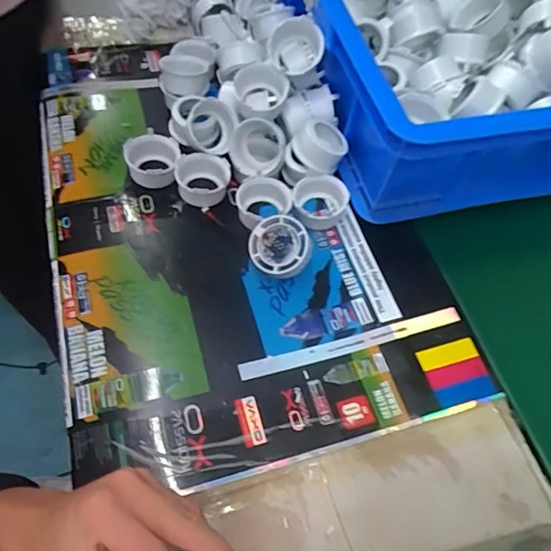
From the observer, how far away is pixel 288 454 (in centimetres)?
34.0

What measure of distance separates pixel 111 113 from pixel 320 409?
15.81 inches

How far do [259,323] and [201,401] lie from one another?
0.085 m

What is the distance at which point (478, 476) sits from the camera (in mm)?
342

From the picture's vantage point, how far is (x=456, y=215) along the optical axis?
1.970 feet

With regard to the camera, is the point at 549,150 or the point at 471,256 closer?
the point at 549,150

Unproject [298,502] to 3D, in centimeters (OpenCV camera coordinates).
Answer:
(1.7, 16.9, 32.3)

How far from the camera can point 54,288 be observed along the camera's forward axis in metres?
0.391

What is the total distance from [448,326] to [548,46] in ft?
0.863

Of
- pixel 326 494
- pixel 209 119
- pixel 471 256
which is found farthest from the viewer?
pixel 471 256

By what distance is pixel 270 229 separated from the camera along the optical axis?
407 millimetres

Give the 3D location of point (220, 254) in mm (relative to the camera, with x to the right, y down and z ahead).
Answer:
(-54, -20, 425)

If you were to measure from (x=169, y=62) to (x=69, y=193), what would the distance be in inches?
7.37

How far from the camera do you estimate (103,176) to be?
45.5 cm

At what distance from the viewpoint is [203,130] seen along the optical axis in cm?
48.6

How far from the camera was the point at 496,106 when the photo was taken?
15.83 inches

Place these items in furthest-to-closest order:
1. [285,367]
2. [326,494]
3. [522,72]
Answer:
[522,72], [285,367], [326,494]

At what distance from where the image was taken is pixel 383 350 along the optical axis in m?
0.391

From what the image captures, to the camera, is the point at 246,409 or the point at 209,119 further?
the point at 209,119

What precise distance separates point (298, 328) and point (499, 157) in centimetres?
24.3

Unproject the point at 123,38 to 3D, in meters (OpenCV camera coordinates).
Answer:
(-0.202, -0.312, 0.582)

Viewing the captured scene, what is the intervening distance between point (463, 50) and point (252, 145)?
0.741 ft
